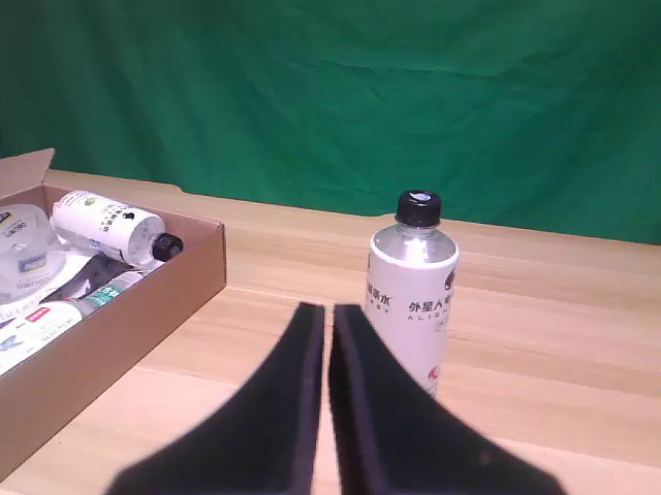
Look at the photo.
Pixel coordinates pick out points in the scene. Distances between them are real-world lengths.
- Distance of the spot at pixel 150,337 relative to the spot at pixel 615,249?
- Roughly 61.2 centimetres.
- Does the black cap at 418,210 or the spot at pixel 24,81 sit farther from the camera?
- The spot at pixel 24,81.
